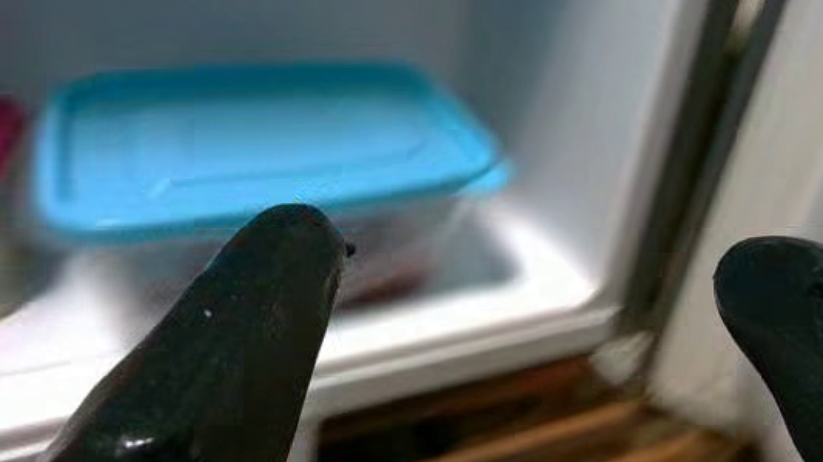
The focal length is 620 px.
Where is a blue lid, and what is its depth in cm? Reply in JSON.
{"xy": [145, 153], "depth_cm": 26.1}
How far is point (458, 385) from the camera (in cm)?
32.4
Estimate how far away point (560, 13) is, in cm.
32.7
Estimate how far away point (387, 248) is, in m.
0.330
